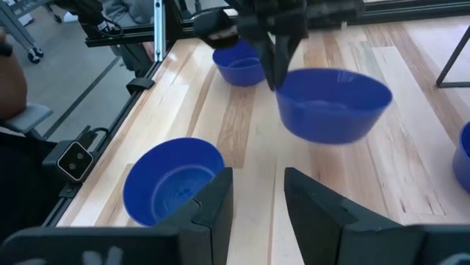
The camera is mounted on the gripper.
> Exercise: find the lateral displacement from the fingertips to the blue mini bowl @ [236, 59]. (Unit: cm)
left 1.1 cm
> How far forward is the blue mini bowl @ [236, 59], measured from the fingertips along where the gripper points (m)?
around 0.422 m
